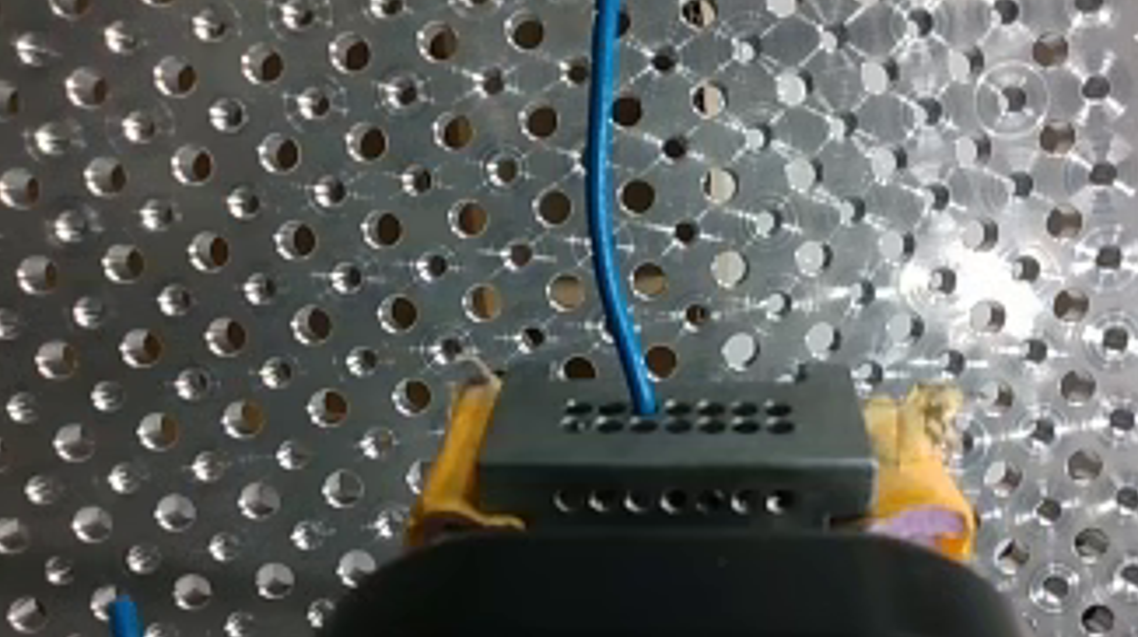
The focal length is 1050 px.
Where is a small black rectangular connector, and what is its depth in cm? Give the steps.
Location: (751, 453)
Edges: (484, 446), (870, 446)
Size in pixels = 870 - 484 = 386 px
Real size ~ 4.1 cm
Distance from the camera = focal length * real size / size in pixels = 1050 * 4.1 / 386 = 11.2 cm
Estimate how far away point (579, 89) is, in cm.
25.9
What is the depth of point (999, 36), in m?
0.260
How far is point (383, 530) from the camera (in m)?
0.275
